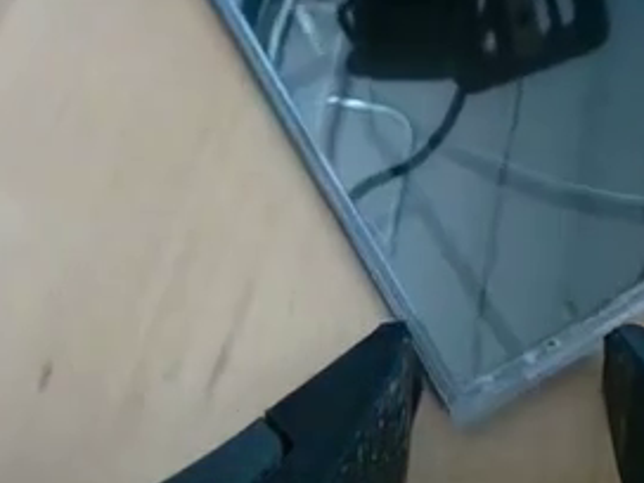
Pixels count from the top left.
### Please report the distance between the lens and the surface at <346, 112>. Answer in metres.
~0.116 metres

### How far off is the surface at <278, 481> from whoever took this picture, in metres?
~0.064 metres

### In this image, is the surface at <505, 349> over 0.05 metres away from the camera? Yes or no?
yes

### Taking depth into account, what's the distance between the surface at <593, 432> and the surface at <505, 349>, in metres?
~0.015 metres

